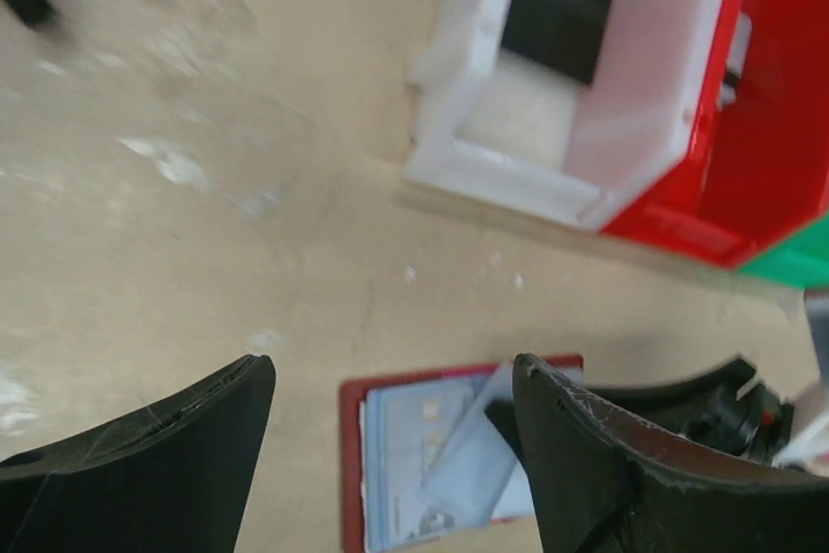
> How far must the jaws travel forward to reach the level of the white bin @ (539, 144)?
~17.5cm
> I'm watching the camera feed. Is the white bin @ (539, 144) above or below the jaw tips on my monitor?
above
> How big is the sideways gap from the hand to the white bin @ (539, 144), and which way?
8.1cm to the right
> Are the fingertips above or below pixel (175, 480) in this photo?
above
